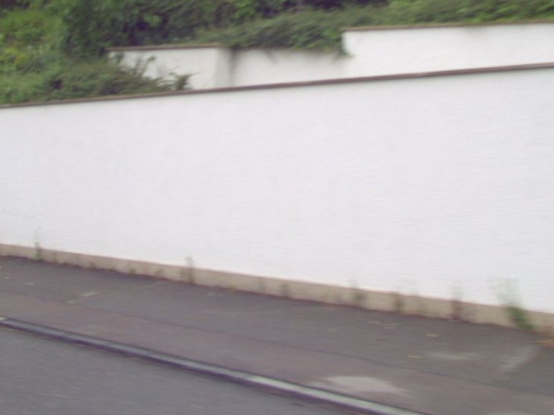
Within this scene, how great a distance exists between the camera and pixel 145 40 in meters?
12.8

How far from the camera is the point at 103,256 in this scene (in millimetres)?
10058

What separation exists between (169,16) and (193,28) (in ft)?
2.23

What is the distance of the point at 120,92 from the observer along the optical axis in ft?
32.8

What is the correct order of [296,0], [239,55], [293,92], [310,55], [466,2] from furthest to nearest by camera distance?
[296,0] > [239,55] > [310,55] > [466,2] > [293,92]

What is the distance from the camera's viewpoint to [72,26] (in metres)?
13.9

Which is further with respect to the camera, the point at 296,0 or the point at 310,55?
the point at 296,0

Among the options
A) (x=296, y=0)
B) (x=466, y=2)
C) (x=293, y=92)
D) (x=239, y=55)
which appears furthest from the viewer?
(x=296, y=0)

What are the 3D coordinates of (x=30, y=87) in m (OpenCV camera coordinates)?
(-3.72, -1.75, 11.07)

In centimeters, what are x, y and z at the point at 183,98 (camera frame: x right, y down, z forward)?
(-115, -130, 914)

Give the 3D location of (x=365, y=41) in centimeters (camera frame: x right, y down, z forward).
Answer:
(110, -205, 962)

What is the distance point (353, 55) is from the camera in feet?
32.0

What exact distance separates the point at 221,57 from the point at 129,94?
1626mm

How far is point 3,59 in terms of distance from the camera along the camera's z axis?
13436 millimetres

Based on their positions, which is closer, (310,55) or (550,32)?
(550,32)

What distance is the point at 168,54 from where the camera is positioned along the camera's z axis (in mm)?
11025

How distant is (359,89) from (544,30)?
2.24 m

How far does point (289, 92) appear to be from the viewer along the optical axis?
8279 mm

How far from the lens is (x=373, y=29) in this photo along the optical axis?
953 cm

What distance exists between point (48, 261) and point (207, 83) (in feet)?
10.9

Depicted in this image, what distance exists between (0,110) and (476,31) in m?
7.02

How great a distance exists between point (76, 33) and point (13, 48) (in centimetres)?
120

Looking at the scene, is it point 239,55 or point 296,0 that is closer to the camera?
point 239,55
